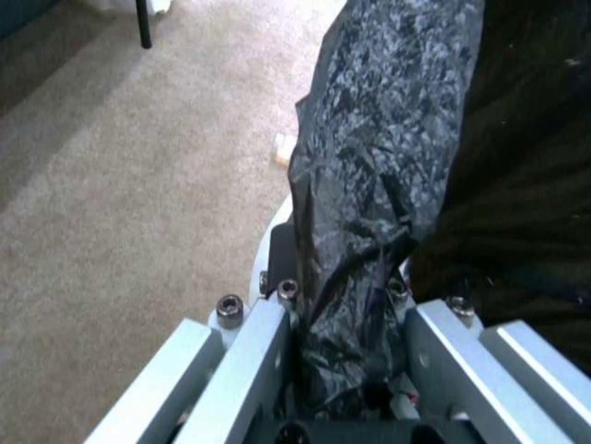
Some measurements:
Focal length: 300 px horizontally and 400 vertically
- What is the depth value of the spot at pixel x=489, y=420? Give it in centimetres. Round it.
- 6 cm
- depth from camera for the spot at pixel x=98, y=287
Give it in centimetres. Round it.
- 47 cm
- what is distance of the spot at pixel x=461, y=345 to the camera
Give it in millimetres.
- 77 mm
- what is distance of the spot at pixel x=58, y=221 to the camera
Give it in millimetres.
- 503 mm
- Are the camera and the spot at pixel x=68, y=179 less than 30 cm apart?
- No
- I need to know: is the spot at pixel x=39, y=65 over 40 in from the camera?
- No
